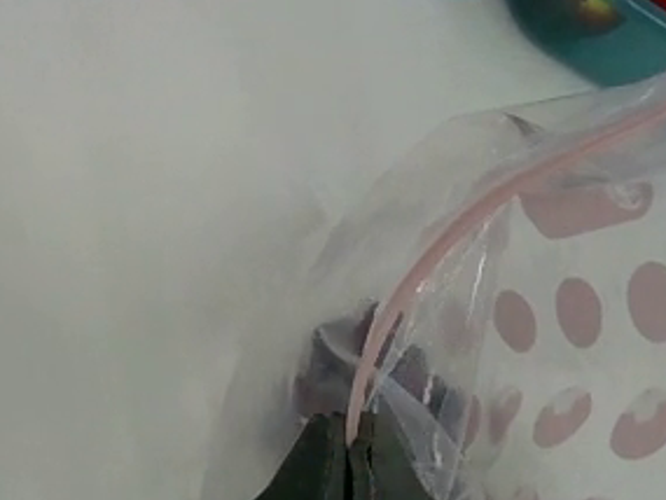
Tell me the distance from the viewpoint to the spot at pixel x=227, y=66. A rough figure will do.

Around 46cm.

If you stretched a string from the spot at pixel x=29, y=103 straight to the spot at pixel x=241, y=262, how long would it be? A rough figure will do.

Around 12cm.

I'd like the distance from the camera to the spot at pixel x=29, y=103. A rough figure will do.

Around 41cm.

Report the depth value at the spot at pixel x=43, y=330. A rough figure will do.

Around 37cm.

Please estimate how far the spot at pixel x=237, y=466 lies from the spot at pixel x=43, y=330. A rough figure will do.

Around 10cm.

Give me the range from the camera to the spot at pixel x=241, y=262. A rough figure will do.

Around 42cm.

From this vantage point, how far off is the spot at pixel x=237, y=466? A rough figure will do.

Around 38cm.

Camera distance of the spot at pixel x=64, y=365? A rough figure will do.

Around 37cm.

